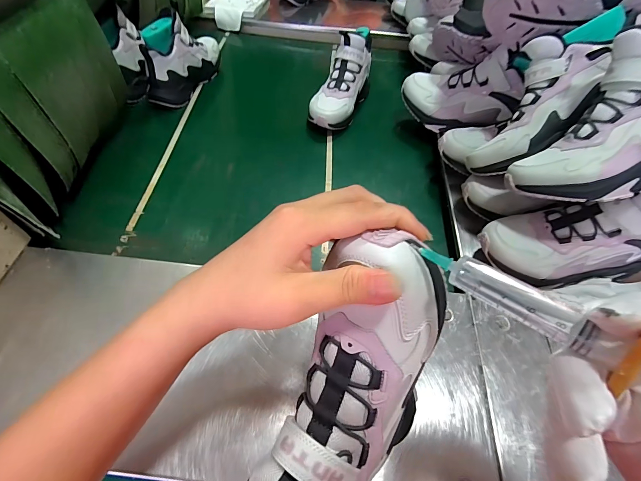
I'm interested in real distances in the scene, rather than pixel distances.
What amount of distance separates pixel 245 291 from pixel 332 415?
0.320 feet

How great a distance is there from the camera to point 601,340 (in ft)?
0.409

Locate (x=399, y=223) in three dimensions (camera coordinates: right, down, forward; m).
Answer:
(0.047, -0.010, 0.188)

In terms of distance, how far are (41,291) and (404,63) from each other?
3.073ft

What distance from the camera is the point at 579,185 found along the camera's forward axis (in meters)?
0.349

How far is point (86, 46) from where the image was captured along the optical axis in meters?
0.503

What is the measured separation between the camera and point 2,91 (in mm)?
390

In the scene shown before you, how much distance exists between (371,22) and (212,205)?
1.057 meters

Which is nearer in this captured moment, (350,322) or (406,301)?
(406,301)

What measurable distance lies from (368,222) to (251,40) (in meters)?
0.977

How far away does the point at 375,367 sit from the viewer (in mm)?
200

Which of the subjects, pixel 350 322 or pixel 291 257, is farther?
pixel 350 322

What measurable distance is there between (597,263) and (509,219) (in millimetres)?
113

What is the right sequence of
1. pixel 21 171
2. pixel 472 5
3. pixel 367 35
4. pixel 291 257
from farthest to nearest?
pixel 367 35 → pixel 472 5 → pixel 21 171 → pixel 291 257

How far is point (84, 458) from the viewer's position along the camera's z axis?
7.91 inches

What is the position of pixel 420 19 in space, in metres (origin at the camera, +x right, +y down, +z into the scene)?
(0.248, -0.551, 0.799)

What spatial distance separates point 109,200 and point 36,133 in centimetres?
12.5

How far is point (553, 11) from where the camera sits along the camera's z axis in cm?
42.0

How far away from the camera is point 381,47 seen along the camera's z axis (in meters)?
0.926

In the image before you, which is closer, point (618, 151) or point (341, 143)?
point (618, 151)

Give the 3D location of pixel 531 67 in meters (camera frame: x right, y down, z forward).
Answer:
(0.280, -0.230, 0.426)

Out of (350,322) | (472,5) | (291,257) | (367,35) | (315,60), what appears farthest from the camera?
(315,60)

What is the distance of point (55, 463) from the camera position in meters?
0.192
